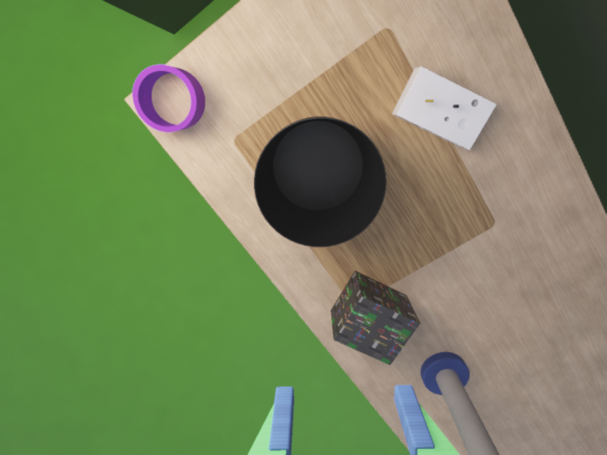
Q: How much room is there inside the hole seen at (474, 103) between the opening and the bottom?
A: approx. 14 mm
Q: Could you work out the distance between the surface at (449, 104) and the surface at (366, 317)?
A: approx. 345 mm
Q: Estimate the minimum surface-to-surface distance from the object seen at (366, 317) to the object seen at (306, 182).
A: approx. 117 mm
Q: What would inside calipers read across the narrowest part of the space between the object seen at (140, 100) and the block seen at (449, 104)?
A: approx. 291 mm
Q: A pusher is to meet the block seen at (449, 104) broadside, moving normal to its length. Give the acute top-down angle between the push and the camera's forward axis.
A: approx. 24°
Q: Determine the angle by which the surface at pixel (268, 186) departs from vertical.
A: approx. 6°
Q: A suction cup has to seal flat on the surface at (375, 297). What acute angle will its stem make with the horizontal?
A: approx. 1°
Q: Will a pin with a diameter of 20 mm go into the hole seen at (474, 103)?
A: no
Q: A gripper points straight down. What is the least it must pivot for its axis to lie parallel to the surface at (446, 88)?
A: approx. 90°
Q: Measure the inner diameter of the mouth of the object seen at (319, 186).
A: approx. 165 mm
